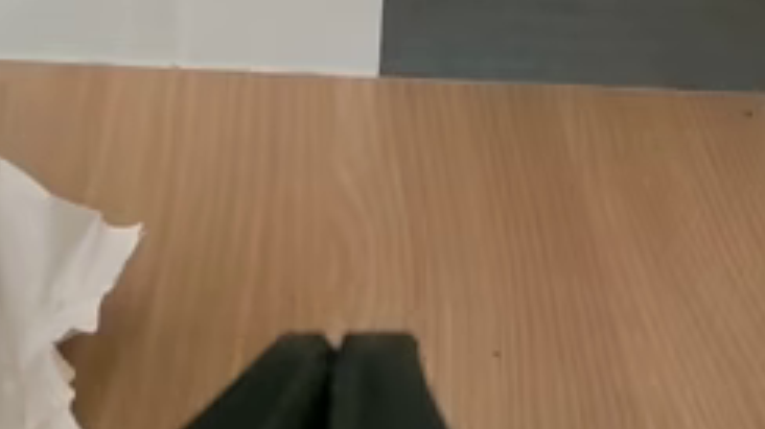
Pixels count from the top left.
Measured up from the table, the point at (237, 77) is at 0.0 inches.
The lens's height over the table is 9.4 inches.
